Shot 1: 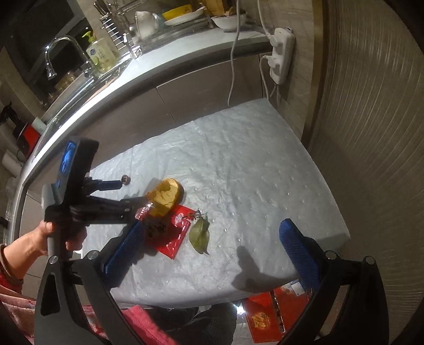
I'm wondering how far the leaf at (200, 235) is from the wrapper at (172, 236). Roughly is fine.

I get 5 centimetres.

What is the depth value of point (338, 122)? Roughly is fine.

It's roughly 20 centimetres from the lens.

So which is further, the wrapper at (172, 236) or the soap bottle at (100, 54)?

That would be the soap bottle.

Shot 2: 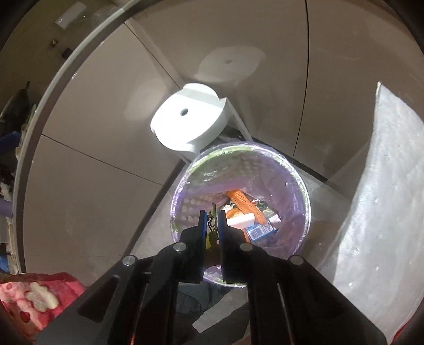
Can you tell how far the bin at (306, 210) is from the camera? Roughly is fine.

About 24 centimetres from the camera.

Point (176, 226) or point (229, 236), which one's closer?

Point (229, 236).

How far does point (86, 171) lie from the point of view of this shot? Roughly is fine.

Point (86, 171) sits about 51 centimetres away.

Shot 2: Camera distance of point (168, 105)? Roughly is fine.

About 61 centimetres from the camera.

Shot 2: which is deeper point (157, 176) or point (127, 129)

The farther one is point (157, 176).

